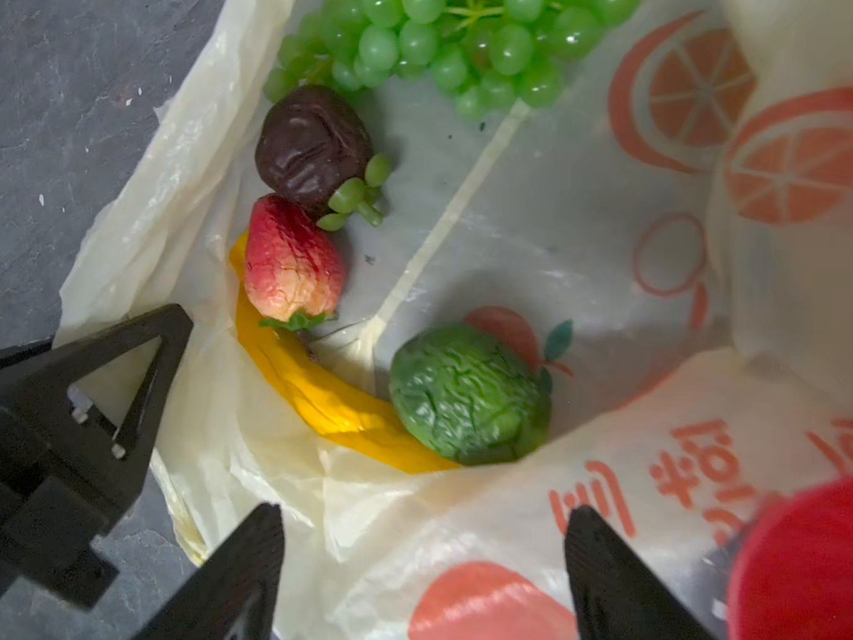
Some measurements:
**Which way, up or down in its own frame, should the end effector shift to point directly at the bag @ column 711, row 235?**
up

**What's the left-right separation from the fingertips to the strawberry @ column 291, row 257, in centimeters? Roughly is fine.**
left by 6 centimeters

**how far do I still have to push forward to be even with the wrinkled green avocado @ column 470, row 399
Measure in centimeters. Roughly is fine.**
about 7 centimeters

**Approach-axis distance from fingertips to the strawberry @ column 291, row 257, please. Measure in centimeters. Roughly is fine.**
about 13 centimeters

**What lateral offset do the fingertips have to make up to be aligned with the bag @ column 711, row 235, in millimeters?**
right by 124 millimeters

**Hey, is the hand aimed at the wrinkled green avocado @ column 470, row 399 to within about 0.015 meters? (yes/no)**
no

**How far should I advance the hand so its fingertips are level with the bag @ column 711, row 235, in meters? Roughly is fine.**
about 0.10 meters

